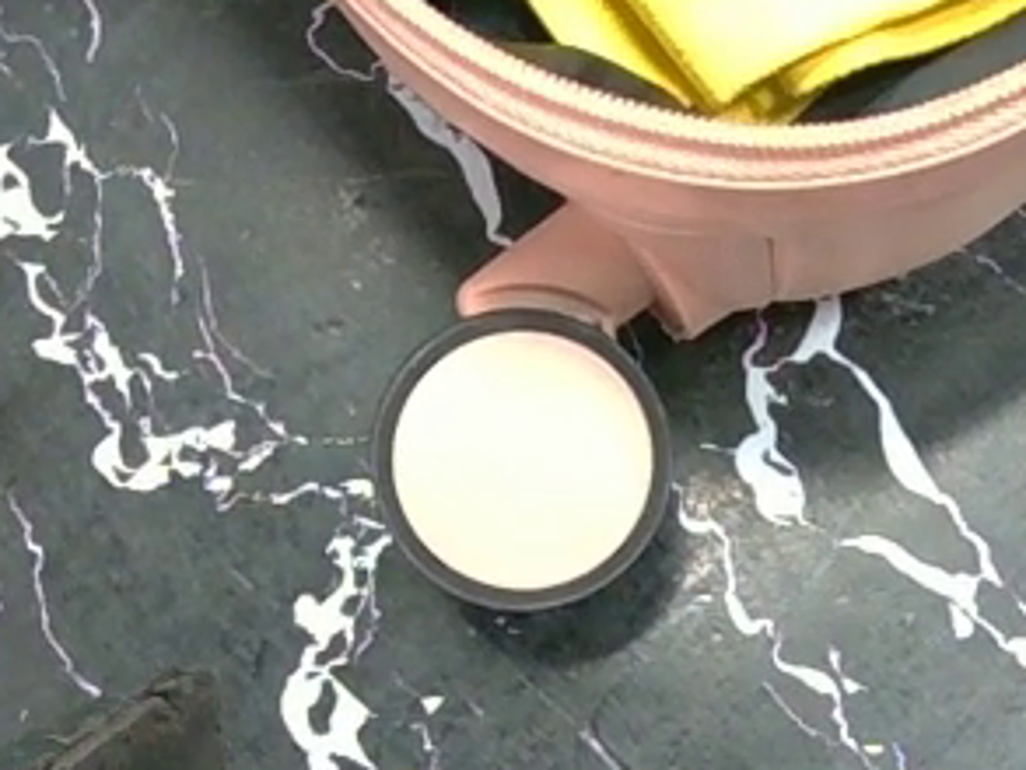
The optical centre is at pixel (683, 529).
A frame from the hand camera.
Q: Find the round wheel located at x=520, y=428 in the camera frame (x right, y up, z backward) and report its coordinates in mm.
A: (-29, 18, -269)
